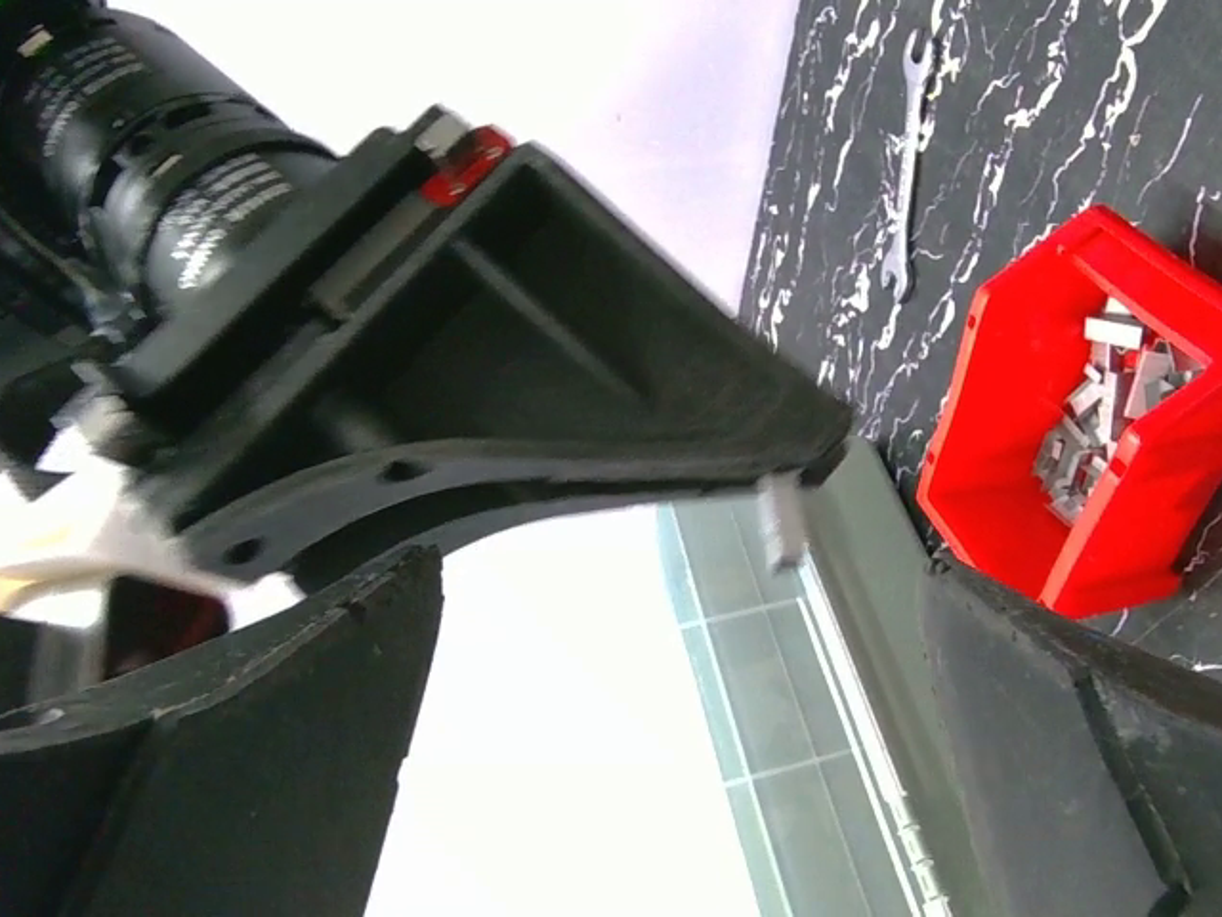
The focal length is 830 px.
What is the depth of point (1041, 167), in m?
0.457
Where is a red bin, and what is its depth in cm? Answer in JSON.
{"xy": [1095, 564], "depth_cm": 37.0}
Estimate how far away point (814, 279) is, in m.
0.781
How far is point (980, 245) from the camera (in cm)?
52.1
